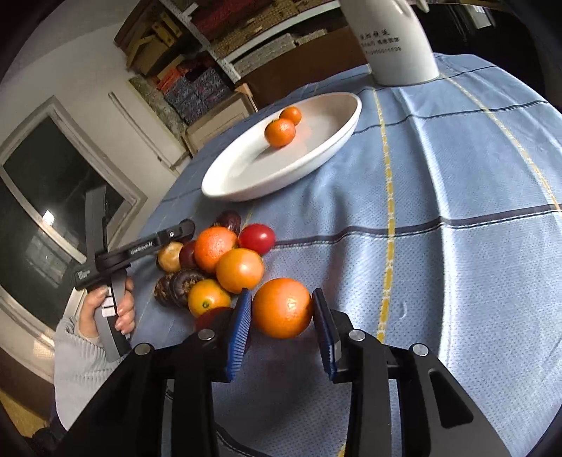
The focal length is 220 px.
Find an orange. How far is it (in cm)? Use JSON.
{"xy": [282, 308], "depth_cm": 10.8}
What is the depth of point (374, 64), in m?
0.276
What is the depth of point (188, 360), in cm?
6.2
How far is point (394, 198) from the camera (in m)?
0.153
